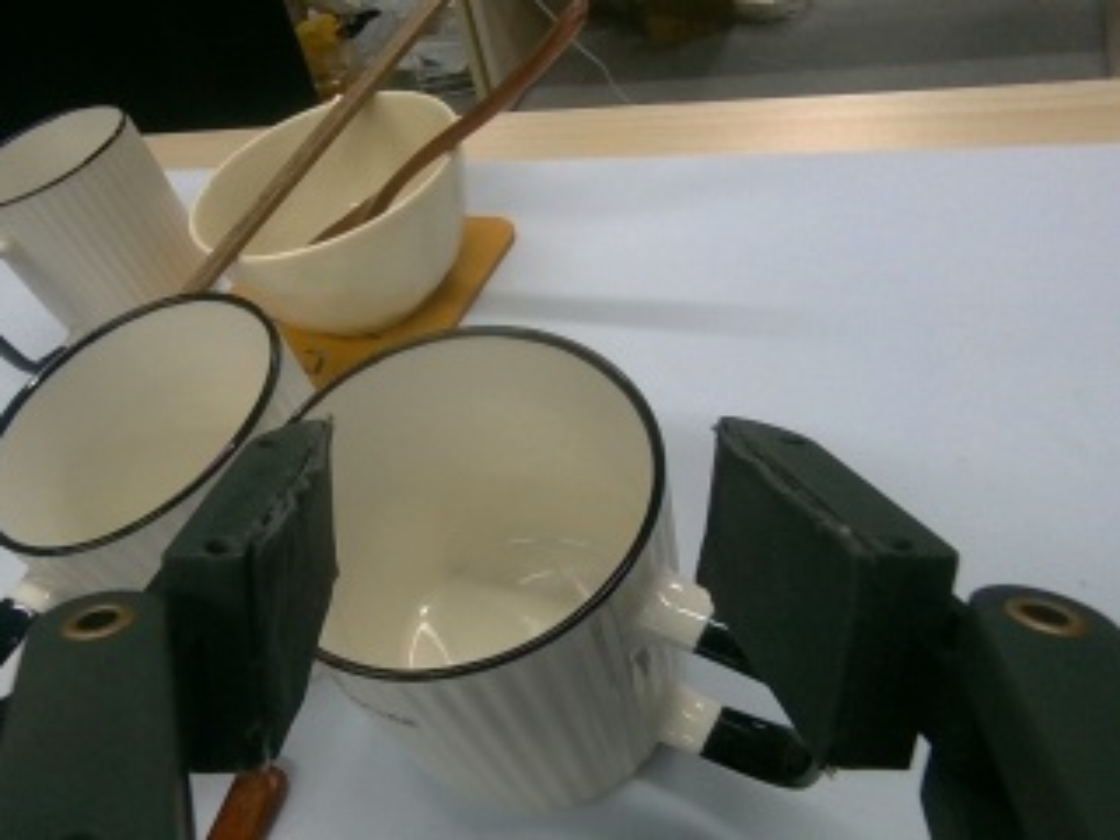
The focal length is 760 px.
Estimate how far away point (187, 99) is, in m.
1.347
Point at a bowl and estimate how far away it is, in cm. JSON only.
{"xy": [337, 288], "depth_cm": 29.5}
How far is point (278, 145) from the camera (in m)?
0.359
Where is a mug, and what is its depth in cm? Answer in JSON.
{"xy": [512, 617], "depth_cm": 23.0}
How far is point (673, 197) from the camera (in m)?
0.351
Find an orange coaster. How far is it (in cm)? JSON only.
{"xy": [484, 250], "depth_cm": 35.8}
